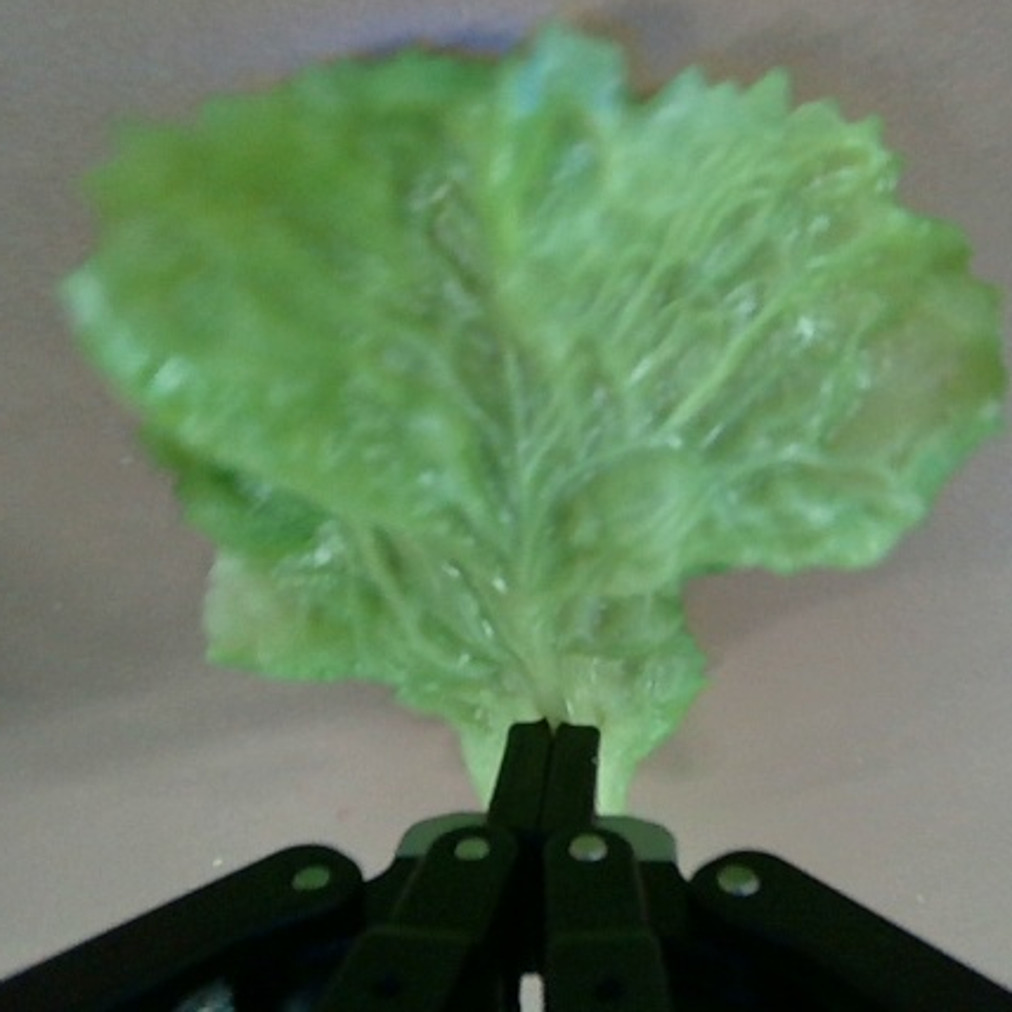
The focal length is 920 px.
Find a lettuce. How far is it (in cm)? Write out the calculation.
Position in the image: (495, 348)
Edge pixels: (210, 535), (949, 227)
Size in pixels = √((949 − 210)² + (535 − 227)²) = 801 px
Actual size ≈ 12.0 cm
Distance = focal length × actual size ÷ size in pixels = 920 × 12.0 ÷ 801 = 13.8 cm
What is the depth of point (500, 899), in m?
0.108
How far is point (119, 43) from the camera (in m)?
0.101
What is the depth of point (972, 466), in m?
0.160
